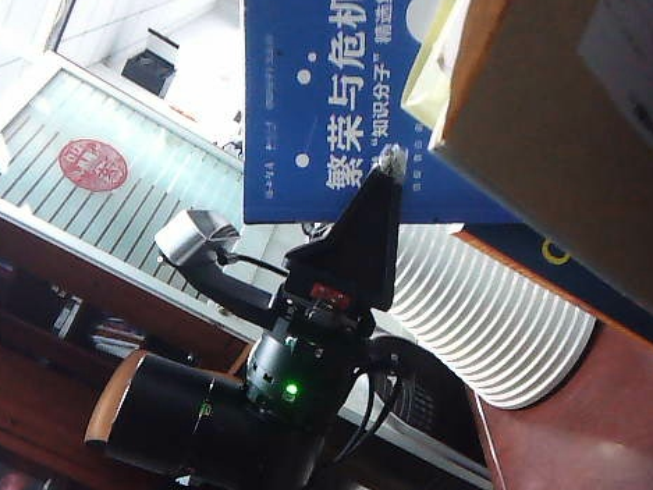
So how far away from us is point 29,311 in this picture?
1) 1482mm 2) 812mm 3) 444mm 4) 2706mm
4)
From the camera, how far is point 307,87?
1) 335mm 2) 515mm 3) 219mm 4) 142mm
1)
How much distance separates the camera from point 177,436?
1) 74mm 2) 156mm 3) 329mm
3)
